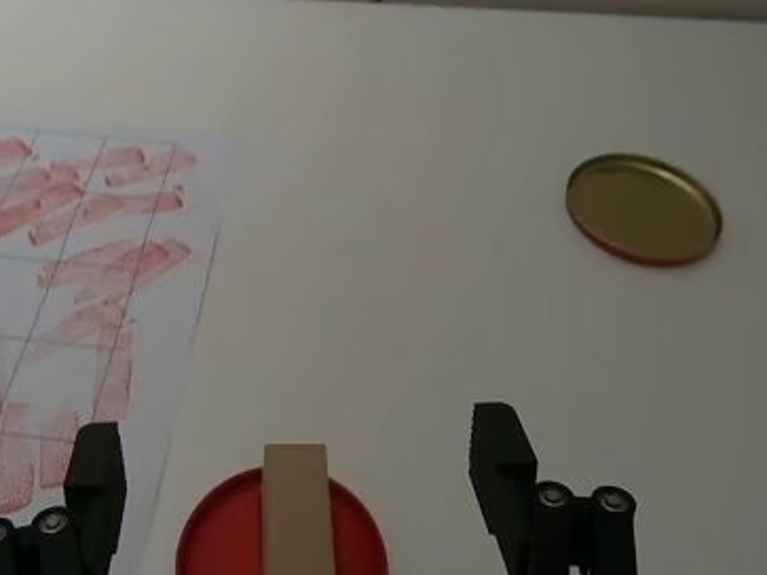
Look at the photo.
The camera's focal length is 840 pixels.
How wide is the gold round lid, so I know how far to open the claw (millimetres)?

about 66 millimetres

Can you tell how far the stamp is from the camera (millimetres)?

about 226 millimetres

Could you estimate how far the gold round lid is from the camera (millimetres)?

about 362 millimetres

